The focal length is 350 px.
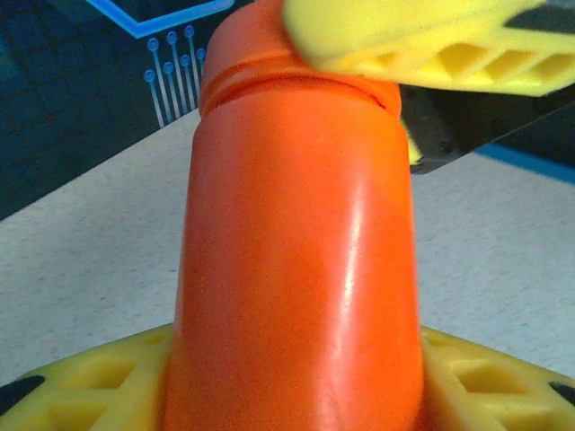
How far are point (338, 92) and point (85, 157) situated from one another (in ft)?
1.635

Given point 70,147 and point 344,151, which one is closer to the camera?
point 344,151

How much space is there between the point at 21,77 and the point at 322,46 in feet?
1.451

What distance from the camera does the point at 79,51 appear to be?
41.3cm

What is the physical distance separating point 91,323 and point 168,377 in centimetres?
31.3

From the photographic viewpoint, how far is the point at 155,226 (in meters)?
0.414

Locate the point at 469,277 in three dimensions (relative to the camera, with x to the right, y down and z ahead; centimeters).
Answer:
(19.9, 6.8, 38.1)

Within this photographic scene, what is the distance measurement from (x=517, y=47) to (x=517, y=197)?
50.2 centimetres

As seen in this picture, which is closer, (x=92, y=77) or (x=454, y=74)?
(x=454, y=74)

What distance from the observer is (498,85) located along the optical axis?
75mm

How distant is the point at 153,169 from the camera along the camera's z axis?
1.614 ft

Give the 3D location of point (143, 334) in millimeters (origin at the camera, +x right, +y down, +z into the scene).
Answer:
(-32, 27, 77)

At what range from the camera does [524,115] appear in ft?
0.364

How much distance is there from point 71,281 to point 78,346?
0.250 ft

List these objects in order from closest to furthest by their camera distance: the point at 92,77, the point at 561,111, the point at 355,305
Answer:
1. the point at 355,305
2. the point at 92,77
3. the point at 561,111

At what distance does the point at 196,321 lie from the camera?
61 mm

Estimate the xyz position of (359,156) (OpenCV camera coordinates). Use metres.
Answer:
(0.013, -0.011, 0.063)

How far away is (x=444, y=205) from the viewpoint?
0.464 meters

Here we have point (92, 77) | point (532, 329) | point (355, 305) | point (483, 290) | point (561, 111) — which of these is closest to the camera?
point (355, 305)

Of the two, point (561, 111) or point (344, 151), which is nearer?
point (344, 151)

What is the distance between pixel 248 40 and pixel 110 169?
0.484m

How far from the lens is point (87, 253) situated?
0.381 m

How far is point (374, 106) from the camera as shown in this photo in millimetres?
67
